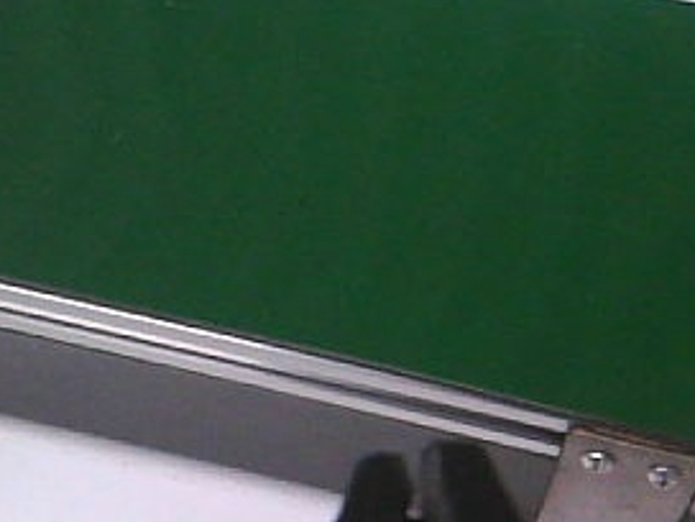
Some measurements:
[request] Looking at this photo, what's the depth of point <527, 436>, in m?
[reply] 0.300 metres
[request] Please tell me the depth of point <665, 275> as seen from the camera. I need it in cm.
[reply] 31.7 centimetres
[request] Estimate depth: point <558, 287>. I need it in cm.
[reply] 31.3 centimetres
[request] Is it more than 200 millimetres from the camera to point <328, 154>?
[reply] yep
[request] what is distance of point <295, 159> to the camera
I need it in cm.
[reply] 33.2 centimetres
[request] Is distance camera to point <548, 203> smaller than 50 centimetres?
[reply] yep
